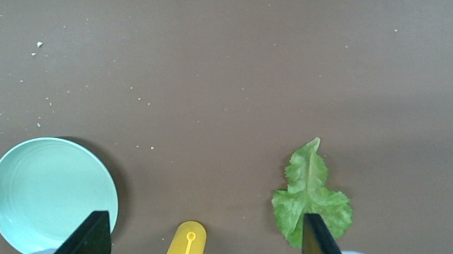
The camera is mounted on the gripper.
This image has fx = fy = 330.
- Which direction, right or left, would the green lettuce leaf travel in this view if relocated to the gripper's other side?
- left
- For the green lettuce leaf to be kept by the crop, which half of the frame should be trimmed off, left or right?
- left
